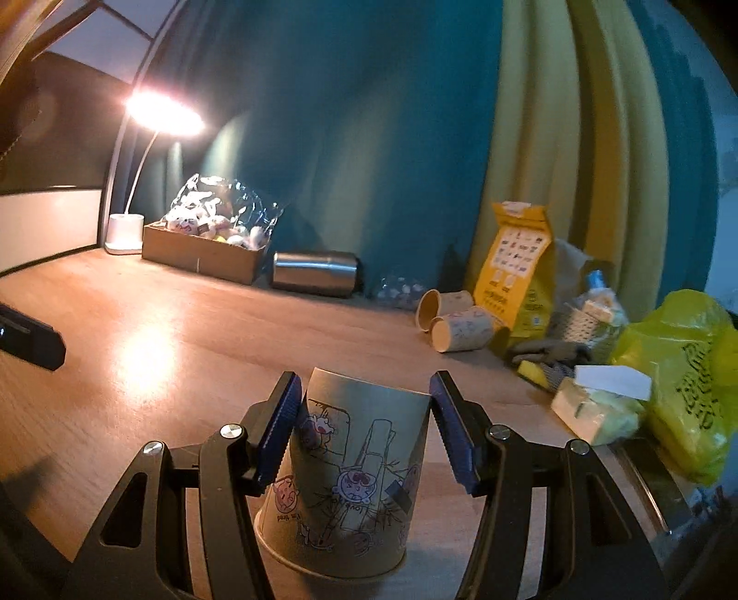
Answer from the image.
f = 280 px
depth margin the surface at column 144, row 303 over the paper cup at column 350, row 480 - 20.7 cm.
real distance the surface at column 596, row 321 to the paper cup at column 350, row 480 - 45.6 cm.
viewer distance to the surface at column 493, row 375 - 36.0 cm.
